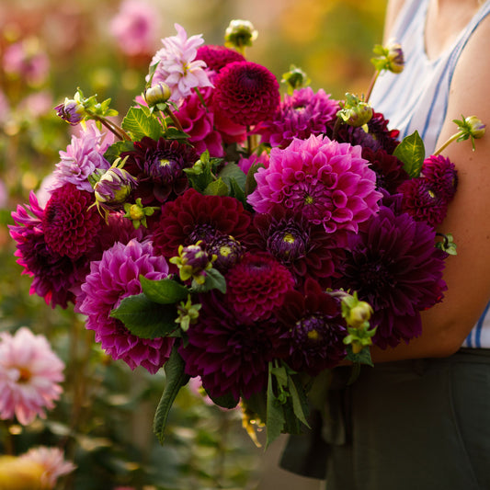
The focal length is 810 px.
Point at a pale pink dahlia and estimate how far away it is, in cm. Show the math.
Pixel: (319, 183)
Edges: (256, 173), (381, 194)
Apparent size = √((381 - 256)² + (194 - 173)²) = 127 px
Real size ≈ 11.6 cm
Depth = focal length · real size / apparent size = 810 · 11.6 / 127 = 74.0 cm
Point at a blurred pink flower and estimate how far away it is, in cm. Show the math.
Pixel: (180, 64)
Edges: (177, 24), (181, 100)
Apparent size = √((181 - 177)² + (100 - 24)²) = 76 px
Real size ≈ 7.6 cm
Depth = focal length · real size / apparent size = 810 · 7.6 / 76 = 81.0 cm
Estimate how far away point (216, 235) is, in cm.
73.3
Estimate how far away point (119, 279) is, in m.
0.752
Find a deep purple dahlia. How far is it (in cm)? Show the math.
Pixel: (395, 273)
Edges: (390, 209), (397, 343)
Apparent size = √((397 - 390)² + (343 - 209)²) = 134 px
Real size ≈ 12.4 cm
Depth = focal length · real size / apparent size = 810 · 12.4 / 134 = 75.0 cm
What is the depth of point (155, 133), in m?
0.799
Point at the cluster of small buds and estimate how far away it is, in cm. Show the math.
Pixel: (193, 262)
Edges: (188, 245), (200, 284)
Apparent size = √((200 - 188)² + (284 - 245)²) = 41 px
Real size ≈ 3.5 cm
Depth = focal length · real size / apparent size = 810 · 3.5 / 41 = 69.1 cm
